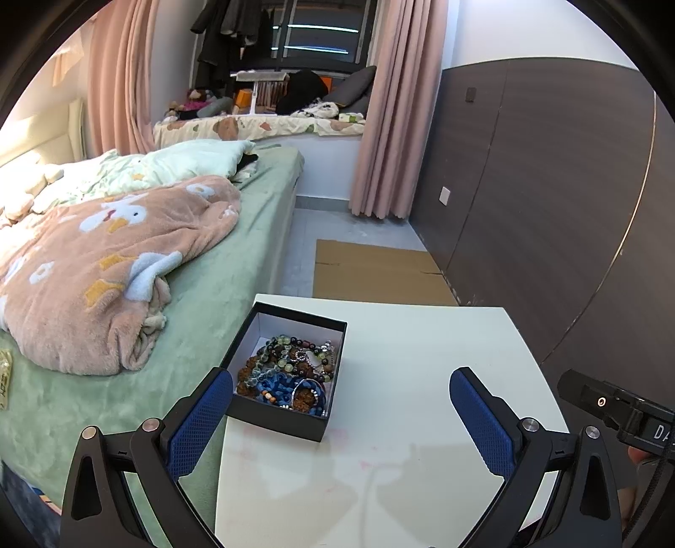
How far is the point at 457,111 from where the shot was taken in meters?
1.041

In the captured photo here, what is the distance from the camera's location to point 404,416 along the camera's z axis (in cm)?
24.8

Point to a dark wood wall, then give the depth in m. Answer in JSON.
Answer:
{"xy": [549, 189], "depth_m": 0.568}

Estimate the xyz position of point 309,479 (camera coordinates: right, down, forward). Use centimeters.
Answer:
(-2.6, 16.4, 18.6)

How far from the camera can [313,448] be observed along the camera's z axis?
0.211m

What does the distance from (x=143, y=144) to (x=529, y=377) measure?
84.35 inches

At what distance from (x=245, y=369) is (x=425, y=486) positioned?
21.3 centimetres

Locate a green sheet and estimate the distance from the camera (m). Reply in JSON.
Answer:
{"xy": [211, 294], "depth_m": 0.350}

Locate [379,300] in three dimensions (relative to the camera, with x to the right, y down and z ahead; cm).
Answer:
(16.5, 2.9, 106.4)

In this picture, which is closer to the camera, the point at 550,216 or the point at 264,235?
the point at 264,235

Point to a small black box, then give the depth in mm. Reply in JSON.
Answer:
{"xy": [291, 422], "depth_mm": 194}

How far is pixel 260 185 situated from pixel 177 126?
3.995 ft

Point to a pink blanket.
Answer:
[106, 261]

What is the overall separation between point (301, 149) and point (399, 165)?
628mm

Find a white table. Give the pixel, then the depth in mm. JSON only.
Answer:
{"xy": [414, 358], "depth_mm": 311}

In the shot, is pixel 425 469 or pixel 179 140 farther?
pixel 179 140

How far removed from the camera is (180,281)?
1.183 feet

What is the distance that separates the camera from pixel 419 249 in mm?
1475

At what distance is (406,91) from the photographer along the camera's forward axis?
109.9 cm

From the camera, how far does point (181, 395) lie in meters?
0.223

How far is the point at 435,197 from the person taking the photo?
136.3 cm

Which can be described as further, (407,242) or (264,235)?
(407,242)
